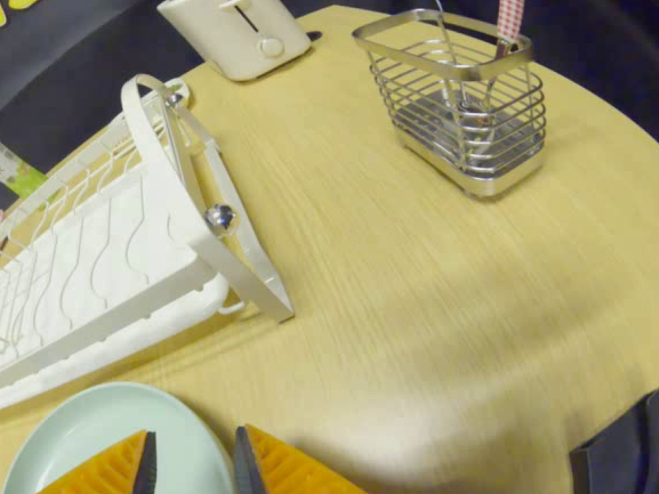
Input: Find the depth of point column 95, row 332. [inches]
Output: 6.2
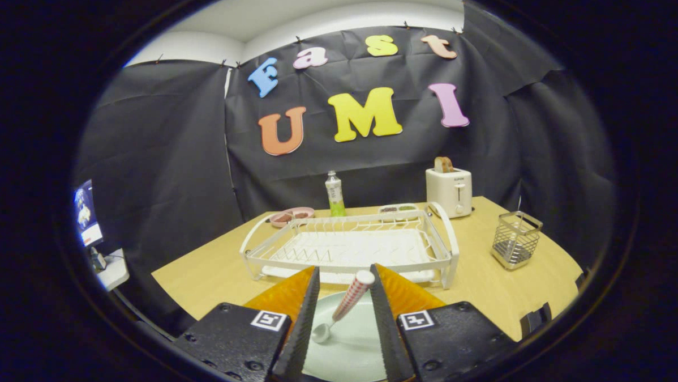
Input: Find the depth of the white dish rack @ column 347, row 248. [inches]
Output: 17.7
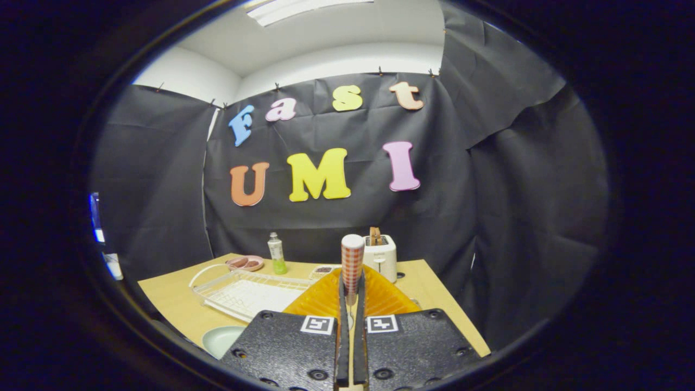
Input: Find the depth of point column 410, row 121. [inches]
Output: 37.3
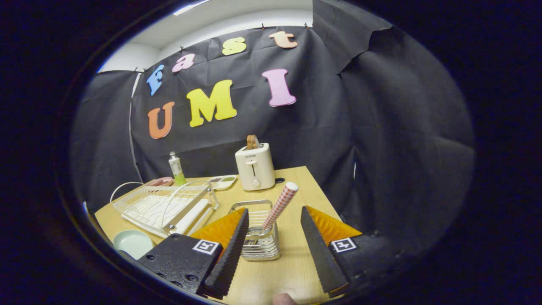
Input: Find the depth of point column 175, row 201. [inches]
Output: 15.6
